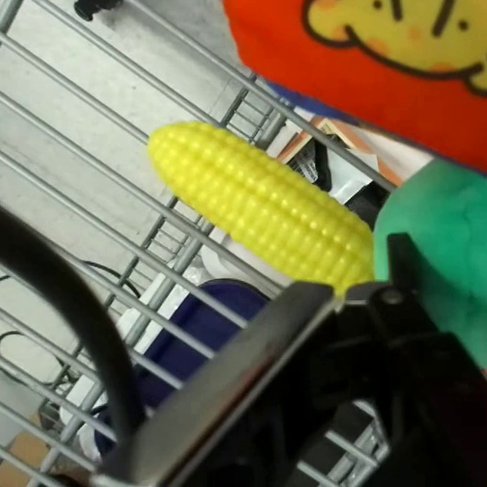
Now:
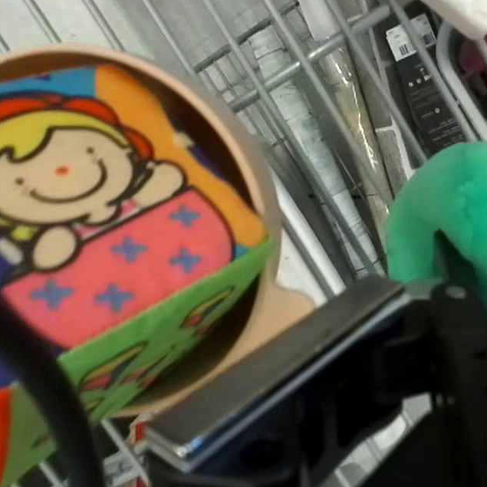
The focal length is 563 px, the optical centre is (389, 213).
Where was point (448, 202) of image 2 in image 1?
moved
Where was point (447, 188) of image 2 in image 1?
moved
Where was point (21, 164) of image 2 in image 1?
out of view
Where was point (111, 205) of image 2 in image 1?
out of view
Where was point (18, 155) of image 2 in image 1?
out of view
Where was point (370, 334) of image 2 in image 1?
on the gripper
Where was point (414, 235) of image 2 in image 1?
moved
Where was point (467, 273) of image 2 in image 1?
on the gripper
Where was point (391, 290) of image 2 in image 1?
on the gripper
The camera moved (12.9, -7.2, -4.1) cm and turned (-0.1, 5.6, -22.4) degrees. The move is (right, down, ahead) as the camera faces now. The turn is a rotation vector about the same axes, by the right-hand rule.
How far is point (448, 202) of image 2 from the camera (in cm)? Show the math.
Same point in image 1: it moved, so can't triangulate
Estimated depth ~ 16.3 cm
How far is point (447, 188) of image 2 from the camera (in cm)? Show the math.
Same point in image 1: it moved, so can't triangulate
Estimated depth ~ 16.5 cm
